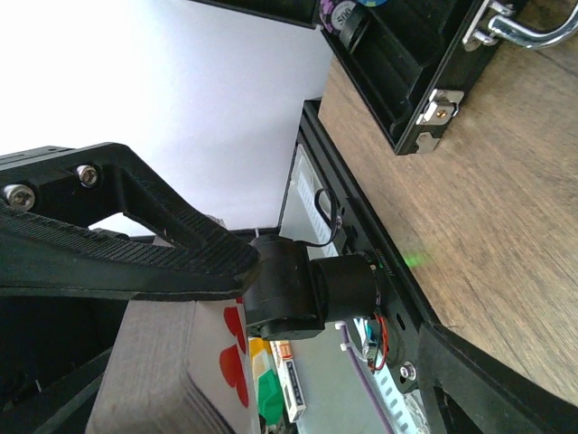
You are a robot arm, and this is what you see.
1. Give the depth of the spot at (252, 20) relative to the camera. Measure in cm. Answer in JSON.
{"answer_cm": 43.8}
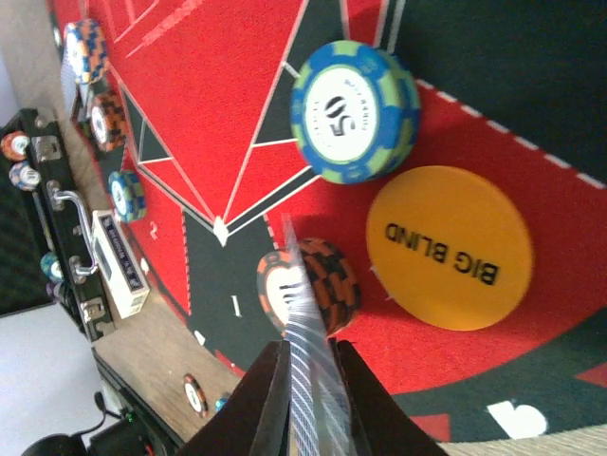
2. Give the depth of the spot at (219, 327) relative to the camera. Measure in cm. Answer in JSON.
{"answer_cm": 24.1}
